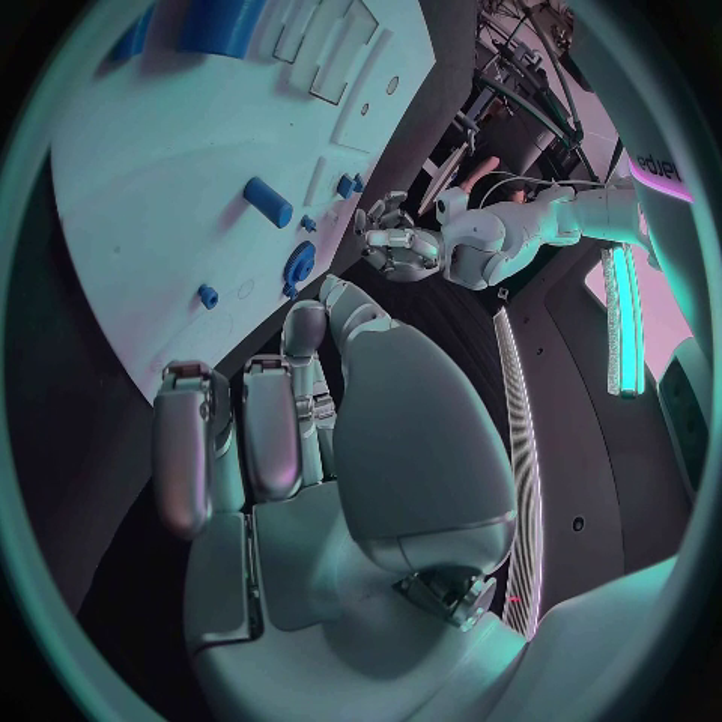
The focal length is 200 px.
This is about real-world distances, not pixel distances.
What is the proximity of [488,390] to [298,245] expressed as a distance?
2.035m

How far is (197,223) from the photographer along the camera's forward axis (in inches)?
3.83

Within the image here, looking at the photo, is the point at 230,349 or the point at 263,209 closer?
the point at 263,209

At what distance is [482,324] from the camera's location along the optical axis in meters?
2.380

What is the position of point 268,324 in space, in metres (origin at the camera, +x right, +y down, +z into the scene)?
(-0.155, -0.052, 0.342)

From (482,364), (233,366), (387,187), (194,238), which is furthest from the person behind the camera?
(482,364)

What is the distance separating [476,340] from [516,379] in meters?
0.746

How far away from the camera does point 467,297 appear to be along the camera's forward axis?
243.0cm

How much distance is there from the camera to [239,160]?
0.096 metres

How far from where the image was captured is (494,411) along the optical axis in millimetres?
1618

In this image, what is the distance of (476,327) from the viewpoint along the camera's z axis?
7.176 ft

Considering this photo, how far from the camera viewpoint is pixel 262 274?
221 mm

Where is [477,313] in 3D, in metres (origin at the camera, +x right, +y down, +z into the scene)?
(1.672, -0.506, 2.434)

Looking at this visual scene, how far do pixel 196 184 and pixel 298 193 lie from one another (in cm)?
12.5

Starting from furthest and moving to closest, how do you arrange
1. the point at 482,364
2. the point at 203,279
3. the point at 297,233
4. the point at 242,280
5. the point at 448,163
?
the point at 482,364
the point at 448,163
the point at 297,233
the point at 242,280
the point at 203,279

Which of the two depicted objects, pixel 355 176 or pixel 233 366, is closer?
pixel 355 176

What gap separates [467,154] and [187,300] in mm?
1788

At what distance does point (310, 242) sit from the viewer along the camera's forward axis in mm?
280

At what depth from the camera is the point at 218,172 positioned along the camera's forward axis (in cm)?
8.8

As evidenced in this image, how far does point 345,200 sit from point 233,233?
219 millimetres

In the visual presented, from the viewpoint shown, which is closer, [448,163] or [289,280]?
[289,280]

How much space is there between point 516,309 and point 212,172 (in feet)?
12.296

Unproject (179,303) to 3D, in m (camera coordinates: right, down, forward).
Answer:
(-0.136, -0.035, 0.120)
